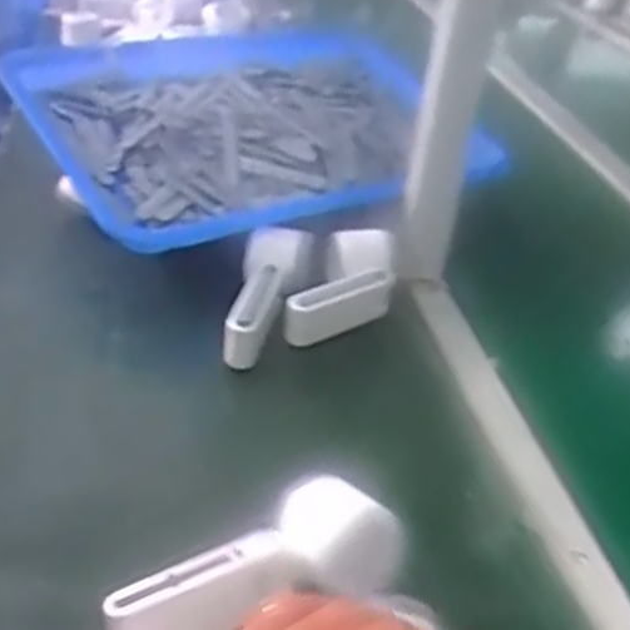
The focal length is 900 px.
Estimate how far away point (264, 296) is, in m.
0.699
